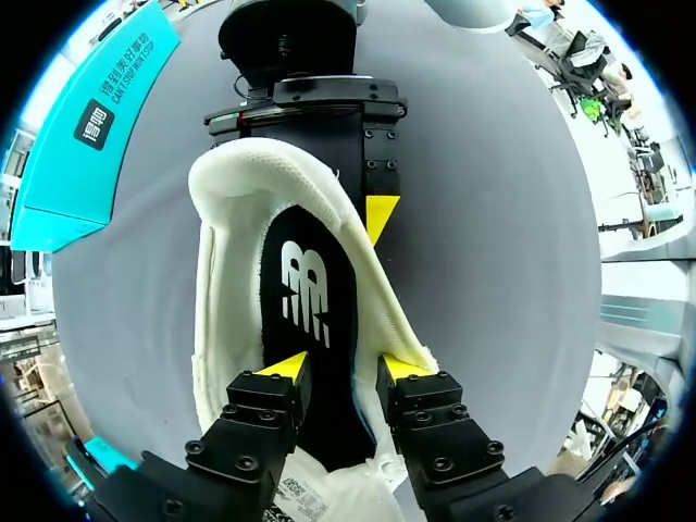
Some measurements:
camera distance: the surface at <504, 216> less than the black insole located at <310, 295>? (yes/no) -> no
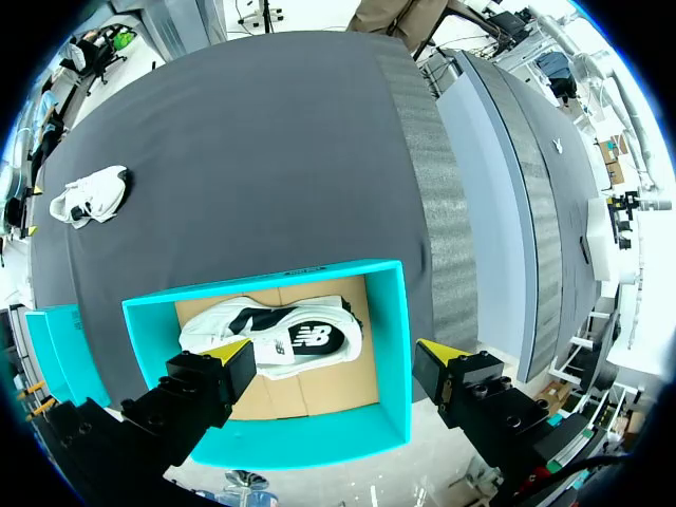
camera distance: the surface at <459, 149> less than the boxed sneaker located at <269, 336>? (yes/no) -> no
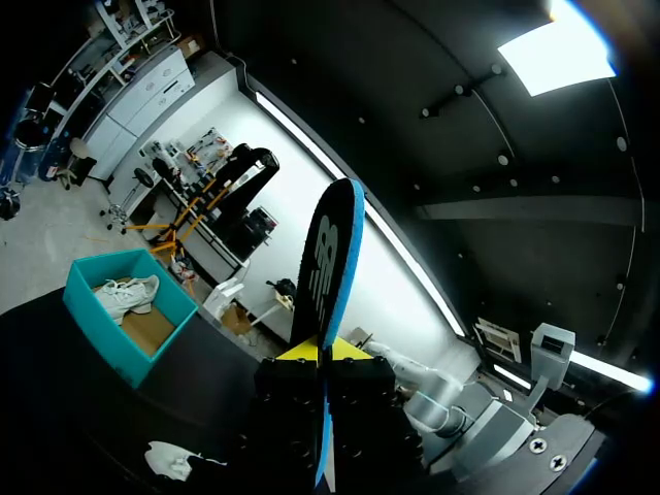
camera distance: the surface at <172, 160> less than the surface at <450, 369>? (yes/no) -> yes
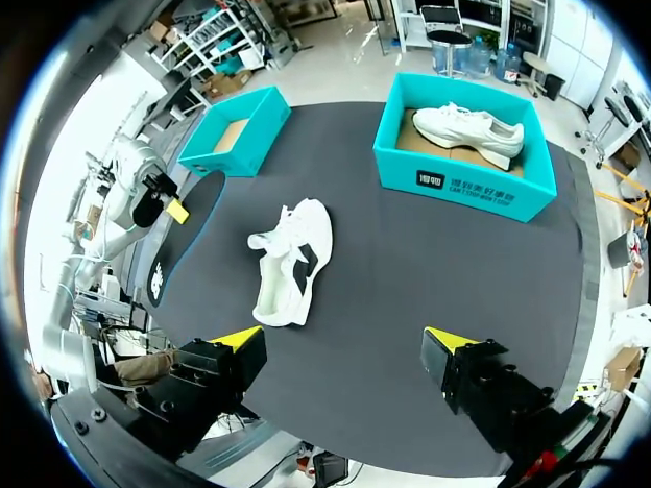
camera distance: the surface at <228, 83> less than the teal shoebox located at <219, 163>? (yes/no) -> no
